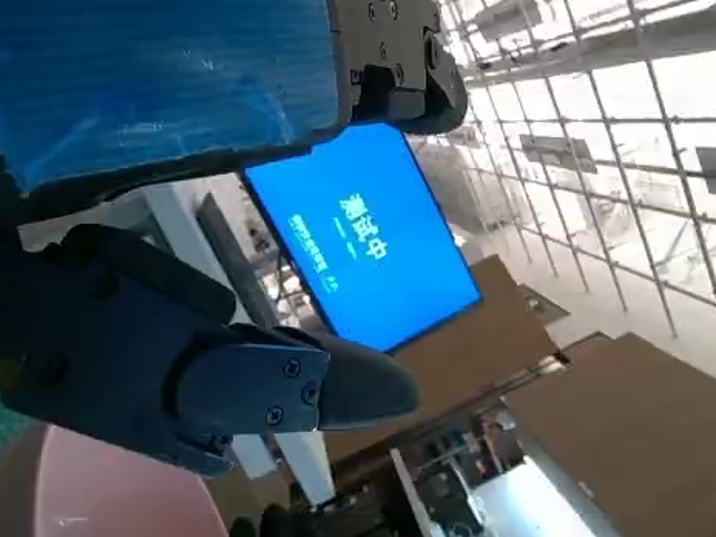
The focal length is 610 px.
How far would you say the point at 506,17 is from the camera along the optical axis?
385.6 centimetres

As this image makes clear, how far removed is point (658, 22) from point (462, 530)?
102.50 inches

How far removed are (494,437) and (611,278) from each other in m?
1.562

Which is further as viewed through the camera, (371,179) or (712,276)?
(712,276)

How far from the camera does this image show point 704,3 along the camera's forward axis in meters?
2.437

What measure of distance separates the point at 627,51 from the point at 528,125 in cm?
134.9

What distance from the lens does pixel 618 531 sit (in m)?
2.327

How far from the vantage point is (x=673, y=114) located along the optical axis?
2.945 metres

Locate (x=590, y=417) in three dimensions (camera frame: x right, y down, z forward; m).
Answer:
(1.111, 0.711, 2.931)

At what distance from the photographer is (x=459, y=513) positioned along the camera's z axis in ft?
10.262

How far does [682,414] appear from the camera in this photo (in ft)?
8.910

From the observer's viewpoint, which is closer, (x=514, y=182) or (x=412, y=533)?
(x=412, y=533)

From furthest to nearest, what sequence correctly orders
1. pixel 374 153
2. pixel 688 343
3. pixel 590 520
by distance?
pixel 688 343, pixel 590 520, pixel 374 153

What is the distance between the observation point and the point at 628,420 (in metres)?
2.808

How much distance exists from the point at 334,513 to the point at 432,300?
81.90 inches

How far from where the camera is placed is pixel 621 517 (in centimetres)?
237.1

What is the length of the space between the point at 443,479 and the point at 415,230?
7.350 ft

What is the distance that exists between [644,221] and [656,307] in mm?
623

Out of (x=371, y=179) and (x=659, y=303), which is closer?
(x=371, y=179)

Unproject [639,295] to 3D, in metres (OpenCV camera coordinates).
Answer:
(1.872, 0.177, 4.046)

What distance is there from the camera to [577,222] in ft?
14.392

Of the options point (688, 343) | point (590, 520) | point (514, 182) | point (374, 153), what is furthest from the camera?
point (514, 182)

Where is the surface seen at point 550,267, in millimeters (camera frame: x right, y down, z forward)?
(1573, -9, 4984)
